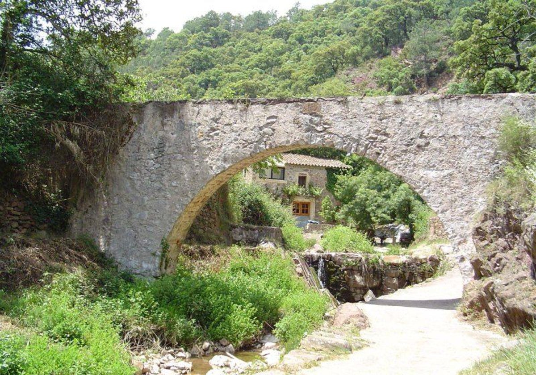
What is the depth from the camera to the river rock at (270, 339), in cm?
747.7
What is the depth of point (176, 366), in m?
6.23
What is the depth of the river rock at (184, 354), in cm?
671.9
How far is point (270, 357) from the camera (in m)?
6.46
